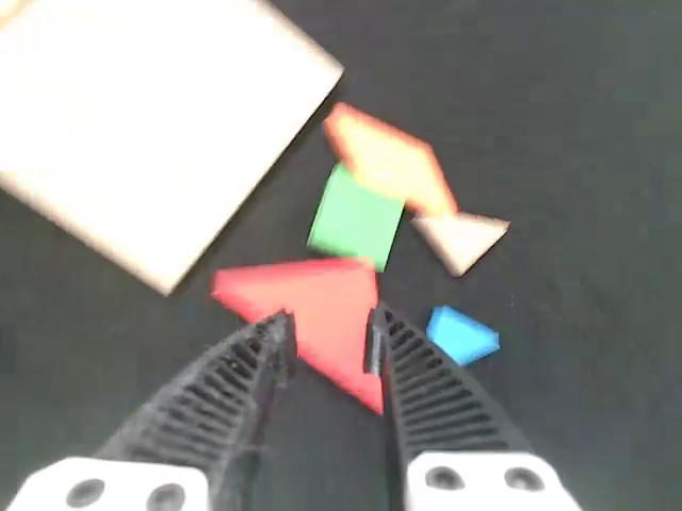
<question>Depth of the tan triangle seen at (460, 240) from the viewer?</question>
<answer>0.221m.</answer>
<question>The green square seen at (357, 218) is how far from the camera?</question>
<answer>0.203m.</answer>
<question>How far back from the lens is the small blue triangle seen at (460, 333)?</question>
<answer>0.212m.</answer>
